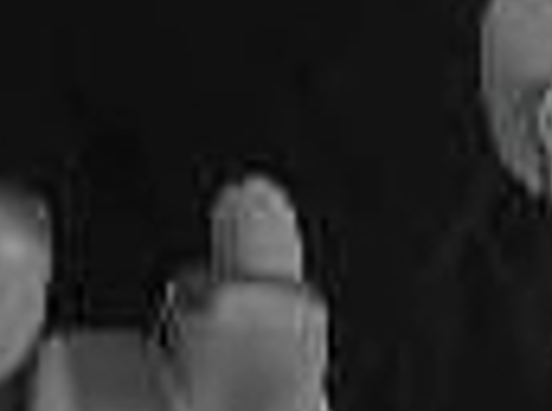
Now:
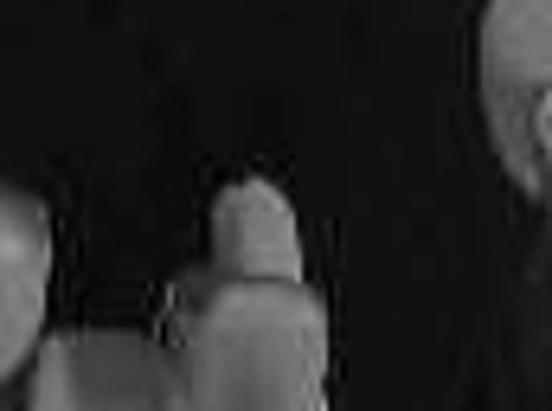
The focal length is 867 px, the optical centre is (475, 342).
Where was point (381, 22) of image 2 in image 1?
[289, 0]
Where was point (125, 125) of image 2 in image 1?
[20, 98]
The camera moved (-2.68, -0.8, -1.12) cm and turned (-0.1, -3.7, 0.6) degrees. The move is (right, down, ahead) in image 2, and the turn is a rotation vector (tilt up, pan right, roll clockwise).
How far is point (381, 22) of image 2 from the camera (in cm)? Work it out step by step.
Match in image 1: (289, 0)
Lens distortion: too large to triangulate
Estimated depth ~ 57.5 cm
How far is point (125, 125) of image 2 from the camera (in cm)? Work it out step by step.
Match in image 1: (20, 98)
Lens distortion: too large to triangulate
Estimated depth ~ 46.7 cm
